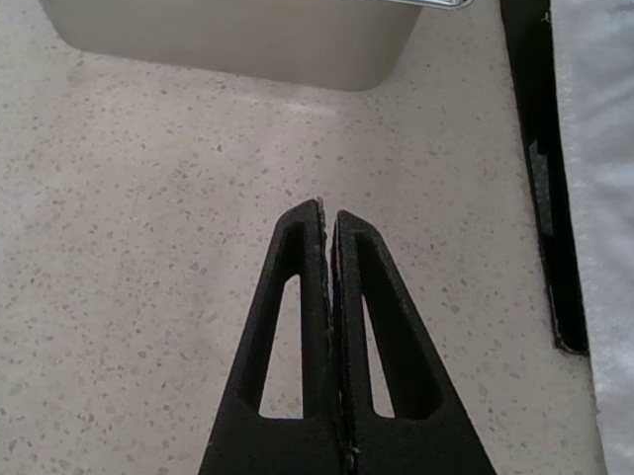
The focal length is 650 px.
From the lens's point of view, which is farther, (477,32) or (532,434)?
(477,32)

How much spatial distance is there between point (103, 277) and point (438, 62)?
20.2 cm

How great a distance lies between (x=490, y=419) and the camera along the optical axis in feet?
0.869

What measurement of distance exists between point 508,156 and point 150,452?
0.212 metres

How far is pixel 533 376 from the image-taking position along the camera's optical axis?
273 mm

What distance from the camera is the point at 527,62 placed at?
34.6 cm

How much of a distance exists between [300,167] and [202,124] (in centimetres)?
5.4

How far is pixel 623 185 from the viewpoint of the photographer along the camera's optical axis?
0.986 ft

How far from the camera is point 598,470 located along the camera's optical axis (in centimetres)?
25.8

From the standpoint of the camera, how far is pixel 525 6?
369 mm

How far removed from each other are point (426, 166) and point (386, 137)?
0.079ft

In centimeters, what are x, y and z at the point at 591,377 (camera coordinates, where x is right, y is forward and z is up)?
(11.3, 27.6, -5.8)

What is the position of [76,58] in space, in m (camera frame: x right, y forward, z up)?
(-0.127, 0.332, 0.095)

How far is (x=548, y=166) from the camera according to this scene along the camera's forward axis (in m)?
0.317

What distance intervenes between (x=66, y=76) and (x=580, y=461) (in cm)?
29.6

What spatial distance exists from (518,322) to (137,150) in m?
0.190

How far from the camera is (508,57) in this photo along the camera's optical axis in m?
0.347

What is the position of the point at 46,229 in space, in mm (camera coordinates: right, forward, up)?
(-123, 283, 4)

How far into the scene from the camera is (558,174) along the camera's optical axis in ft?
1.025

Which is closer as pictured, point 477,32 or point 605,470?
point 605,470
